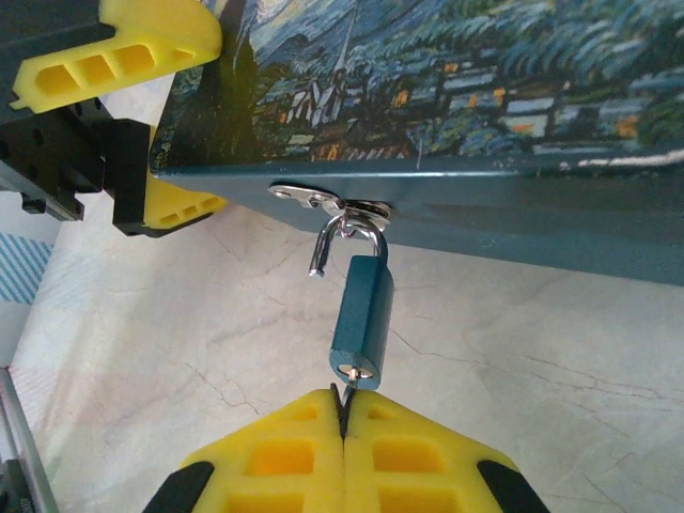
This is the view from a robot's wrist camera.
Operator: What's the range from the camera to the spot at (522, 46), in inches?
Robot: From the viewpoint of this photo, the spot at (522, 46) is 2.5 inches away.
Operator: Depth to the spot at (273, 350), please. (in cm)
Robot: The spot at (273, 350) appears at a camera distance of 19.6 centimetres.
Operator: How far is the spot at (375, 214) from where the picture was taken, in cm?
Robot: The depth of the spot at (375, 214) is 10.9 centimetres.
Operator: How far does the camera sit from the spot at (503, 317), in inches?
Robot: The camera is separated from the spot at (503, 317) by 5.1 inches.
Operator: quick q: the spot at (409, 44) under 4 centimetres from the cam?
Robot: no
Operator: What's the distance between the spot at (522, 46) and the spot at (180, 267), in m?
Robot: The spot at (180, 267) lies at a distance from the spot at (522, 46) of about 0.257 metres.
